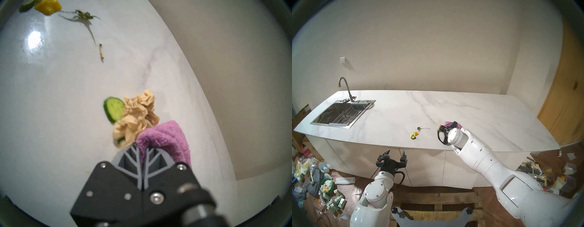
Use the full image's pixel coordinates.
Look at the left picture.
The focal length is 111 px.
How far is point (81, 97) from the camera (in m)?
0.10
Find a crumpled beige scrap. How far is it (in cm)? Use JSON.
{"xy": [137, 117], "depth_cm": 11.7}
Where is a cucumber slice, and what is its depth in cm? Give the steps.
Location: (114, 109)
Edges: (108, 97), (120, 119)
Size in the image = √((120 - 108)² + (119 - 97)²) = 25 px
Physical size ≈ 2.7 cm
Depth = focal length × physical size / size in the image = 111 × 2.7 / 25 = 12.0 cm
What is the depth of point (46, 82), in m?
0.08
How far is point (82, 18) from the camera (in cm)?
13.4
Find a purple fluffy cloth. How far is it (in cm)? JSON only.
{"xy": [166, 137], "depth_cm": 10.4}
